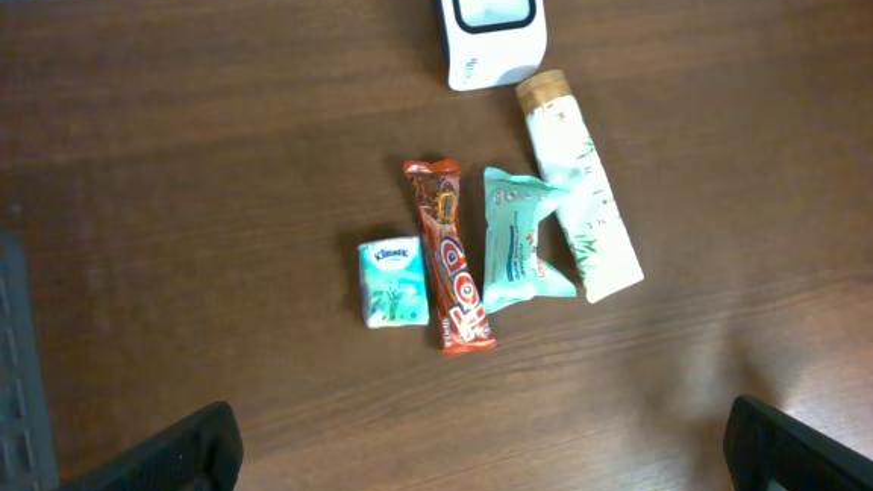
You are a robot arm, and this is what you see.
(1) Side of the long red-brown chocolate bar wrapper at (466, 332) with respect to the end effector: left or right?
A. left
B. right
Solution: A
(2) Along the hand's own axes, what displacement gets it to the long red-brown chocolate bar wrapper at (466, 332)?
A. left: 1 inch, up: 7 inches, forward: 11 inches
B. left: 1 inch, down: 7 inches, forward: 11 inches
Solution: B
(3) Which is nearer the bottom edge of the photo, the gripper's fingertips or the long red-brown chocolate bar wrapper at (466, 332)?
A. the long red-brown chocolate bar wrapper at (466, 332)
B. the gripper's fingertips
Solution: B
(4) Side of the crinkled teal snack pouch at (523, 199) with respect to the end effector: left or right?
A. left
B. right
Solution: B
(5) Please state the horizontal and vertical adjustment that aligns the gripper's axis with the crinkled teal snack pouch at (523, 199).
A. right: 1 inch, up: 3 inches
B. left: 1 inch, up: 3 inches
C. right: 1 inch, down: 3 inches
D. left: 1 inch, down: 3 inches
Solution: C
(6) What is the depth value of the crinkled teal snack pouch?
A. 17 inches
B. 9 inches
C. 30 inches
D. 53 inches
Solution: A
